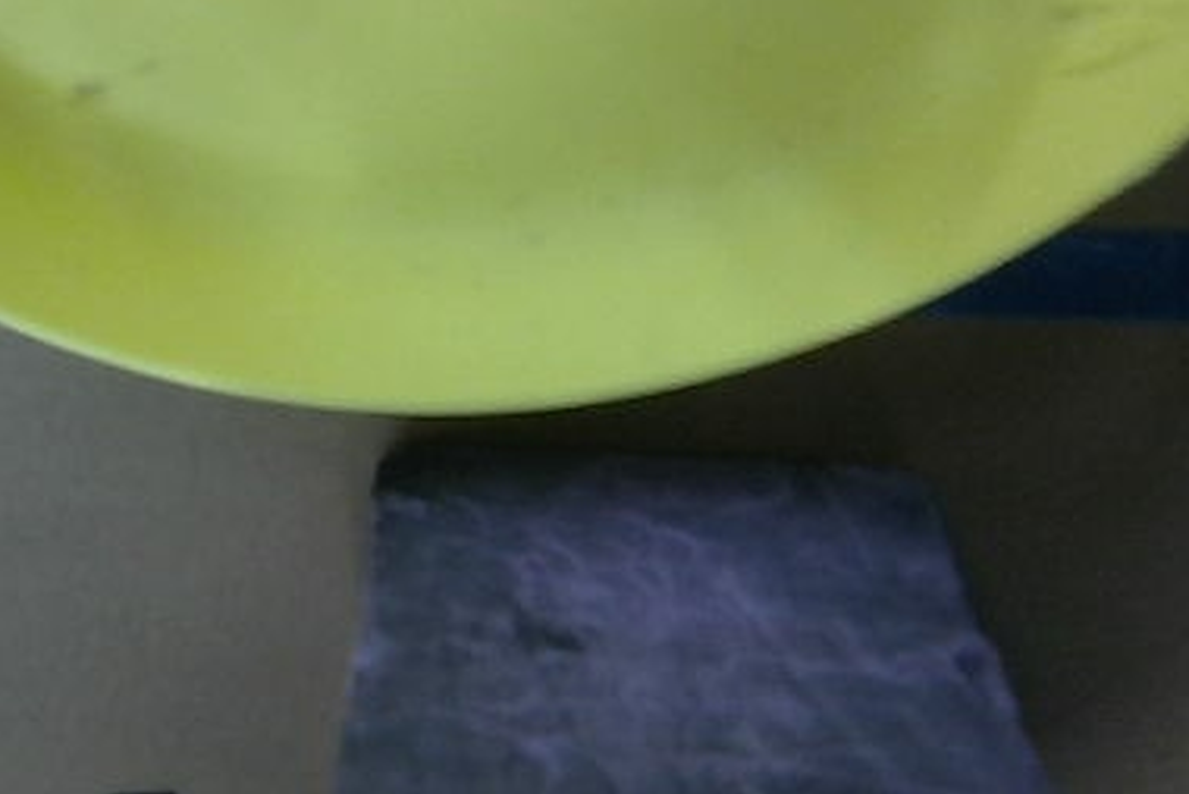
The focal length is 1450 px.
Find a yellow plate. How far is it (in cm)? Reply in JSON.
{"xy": [274, 20], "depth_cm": 14.1}
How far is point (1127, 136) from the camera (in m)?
0.126
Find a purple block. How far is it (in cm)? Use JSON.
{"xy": [691, 779], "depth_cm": 11.7}
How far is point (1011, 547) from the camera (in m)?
0.165
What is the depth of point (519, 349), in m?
0.137
